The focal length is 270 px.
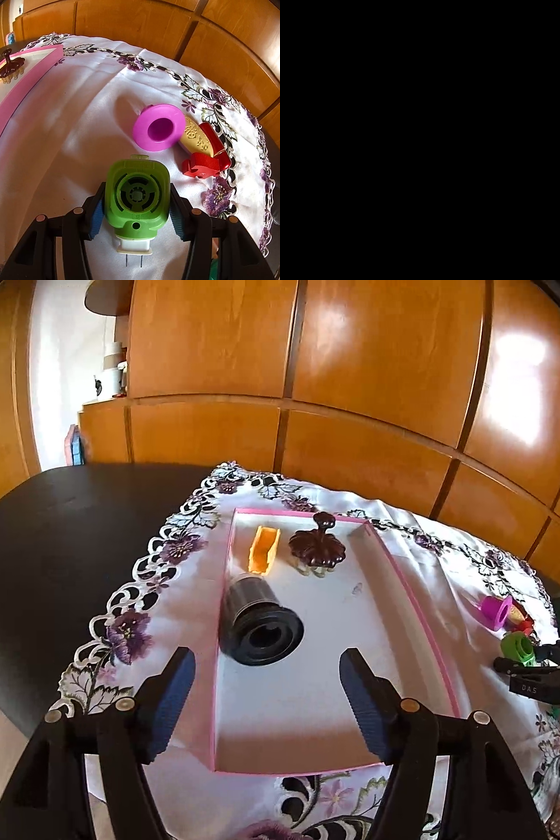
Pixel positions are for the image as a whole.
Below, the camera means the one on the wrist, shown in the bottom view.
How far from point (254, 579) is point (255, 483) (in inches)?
11.37

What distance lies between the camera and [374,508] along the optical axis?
0.48 meters

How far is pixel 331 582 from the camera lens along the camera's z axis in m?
0.29

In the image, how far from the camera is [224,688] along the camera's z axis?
7.18 inches

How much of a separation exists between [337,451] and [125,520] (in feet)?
1.39

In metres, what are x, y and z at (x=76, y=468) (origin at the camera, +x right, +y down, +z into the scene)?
(-0.556, -0.270, 0.543)

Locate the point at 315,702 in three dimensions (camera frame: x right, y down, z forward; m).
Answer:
(0.029, 0.109, 0.182)

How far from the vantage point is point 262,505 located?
1.342ft

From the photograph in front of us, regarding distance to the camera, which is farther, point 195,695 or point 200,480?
point 200,480

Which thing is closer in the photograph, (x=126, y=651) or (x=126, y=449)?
(x=126, y=651)

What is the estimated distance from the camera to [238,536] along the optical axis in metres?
0.33

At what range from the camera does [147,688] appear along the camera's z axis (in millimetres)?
76

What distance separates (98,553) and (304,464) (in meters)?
0.43

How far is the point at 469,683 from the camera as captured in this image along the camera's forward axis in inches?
8.24

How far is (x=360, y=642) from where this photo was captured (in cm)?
23.2

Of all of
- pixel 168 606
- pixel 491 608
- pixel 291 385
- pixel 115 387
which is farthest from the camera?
pixel 115 387

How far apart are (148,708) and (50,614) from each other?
0.25 m
